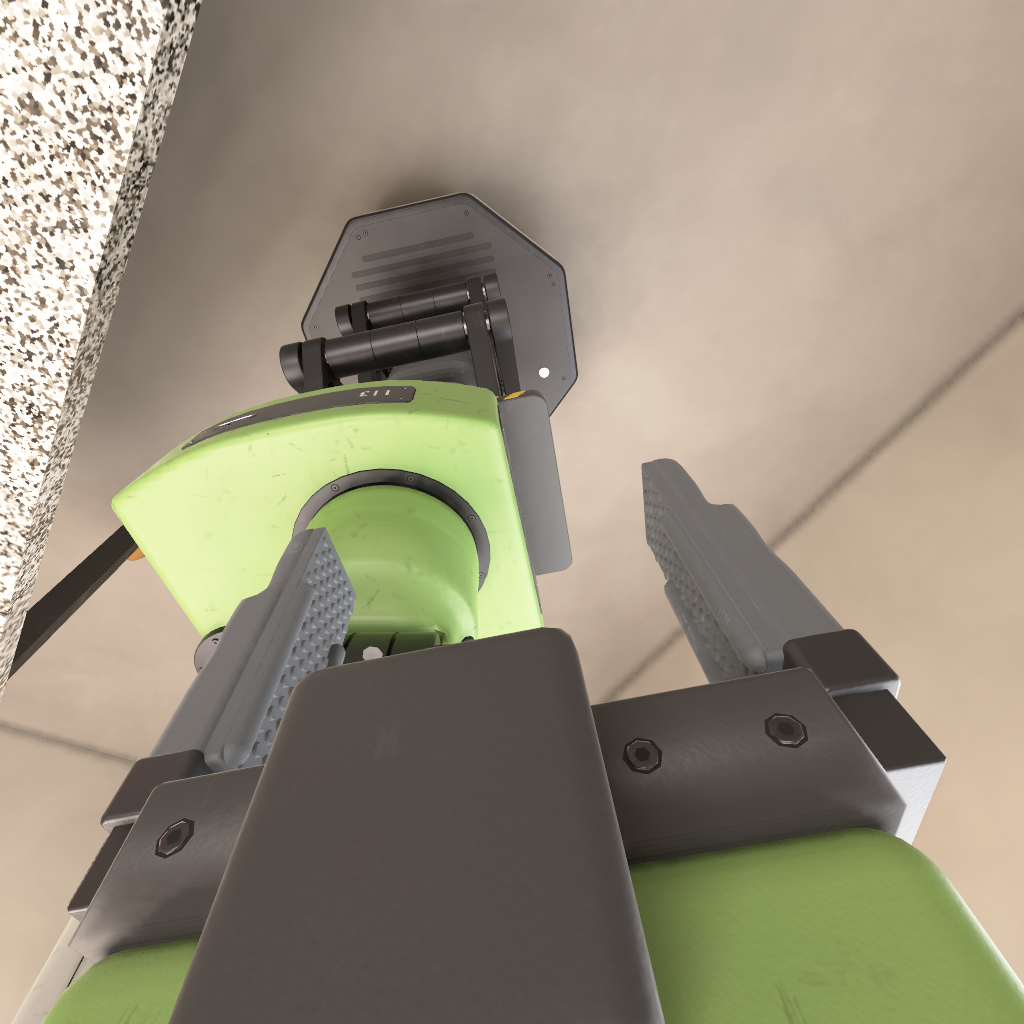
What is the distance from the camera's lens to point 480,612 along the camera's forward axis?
0.433 m

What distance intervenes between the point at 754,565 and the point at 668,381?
134.2 cm

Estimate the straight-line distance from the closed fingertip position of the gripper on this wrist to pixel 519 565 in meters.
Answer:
0.256

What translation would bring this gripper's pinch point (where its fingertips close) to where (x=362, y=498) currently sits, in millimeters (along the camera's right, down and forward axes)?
(-94, -16, 186)

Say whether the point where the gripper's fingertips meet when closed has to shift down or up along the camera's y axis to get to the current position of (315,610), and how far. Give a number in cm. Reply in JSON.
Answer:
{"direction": "down", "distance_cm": 1.9}

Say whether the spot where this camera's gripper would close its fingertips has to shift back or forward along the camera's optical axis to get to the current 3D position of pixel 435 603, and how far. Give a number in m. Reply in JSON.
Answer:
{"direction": "forward", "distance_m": 0.143}

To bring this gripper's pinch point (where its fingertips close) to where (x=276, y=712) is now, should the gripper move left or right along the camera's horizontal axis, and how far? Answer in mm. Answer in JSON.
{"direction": "left", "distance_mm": 43}

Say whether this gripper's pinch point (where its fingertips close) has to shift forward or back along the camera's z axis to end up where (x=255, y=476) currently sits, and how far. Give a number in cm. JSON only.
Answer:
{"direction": "forward", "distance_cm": 19.9}

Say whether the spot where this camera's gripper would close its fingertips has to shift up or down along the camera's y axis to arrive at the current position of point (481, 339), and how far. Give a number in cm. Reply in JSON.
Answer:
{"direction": "up", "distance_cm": 19.0}

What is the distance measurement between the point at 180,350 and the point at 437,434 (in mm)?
1198

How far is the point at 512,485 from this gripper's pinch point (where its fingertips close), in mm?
227

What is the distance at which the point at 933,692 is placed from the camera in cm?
109.7

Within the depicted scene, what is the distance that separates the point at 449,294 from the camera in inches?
30.98

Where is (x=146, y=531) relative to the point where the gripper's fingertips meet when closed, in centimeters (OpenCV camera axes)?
(-26.0, 0.8, 21.5)

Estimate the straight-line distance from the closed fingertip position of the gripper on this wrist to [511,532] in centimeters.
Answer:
23.7

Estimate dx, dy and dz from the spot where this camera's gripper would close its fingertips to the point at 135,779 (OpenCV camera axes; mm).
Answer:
(-56, 38, -73)

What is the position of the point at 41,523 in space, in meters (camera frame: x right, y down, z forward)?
(-0.581, 0.014, 0.633)

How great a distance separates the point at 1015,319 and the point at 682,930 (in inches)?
74.14

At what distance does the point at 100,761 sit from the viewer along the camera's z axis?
6.295 feet

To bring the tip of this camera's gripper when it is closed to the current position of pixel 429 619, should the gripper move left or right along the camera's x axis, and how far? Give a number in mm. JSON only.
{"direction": "left", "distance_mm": 41}
